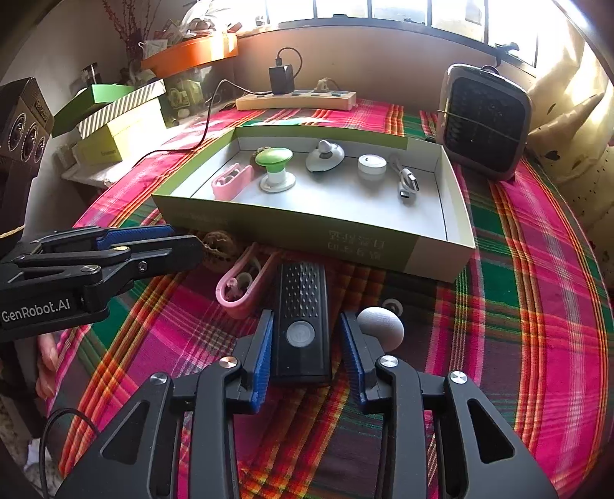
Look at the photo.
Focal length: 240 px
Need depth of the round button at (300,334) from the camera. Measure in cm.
9.8 cm.
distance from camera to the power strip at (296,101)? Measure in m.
0.390 m.
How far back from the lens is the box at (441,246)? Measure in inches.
4.5 in.
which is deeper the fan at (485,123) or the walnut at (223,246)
The fan.
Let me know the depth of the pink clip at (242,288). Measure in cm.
13.6 cm.
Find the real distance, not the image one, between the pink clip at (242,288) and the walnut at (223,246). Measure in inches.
1.1 in.
